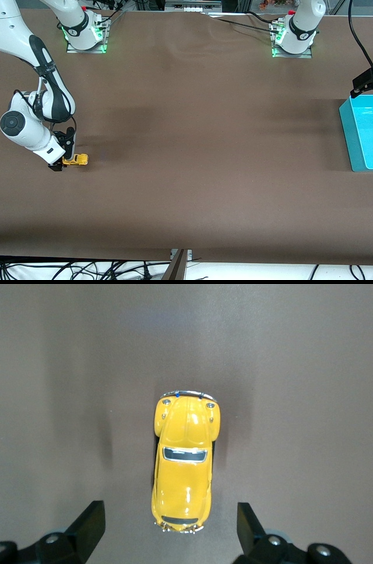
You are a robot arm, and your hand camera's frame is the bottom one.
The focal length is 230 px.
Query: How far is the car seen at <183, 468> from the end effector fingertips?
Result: Distance is 34 millimeters.
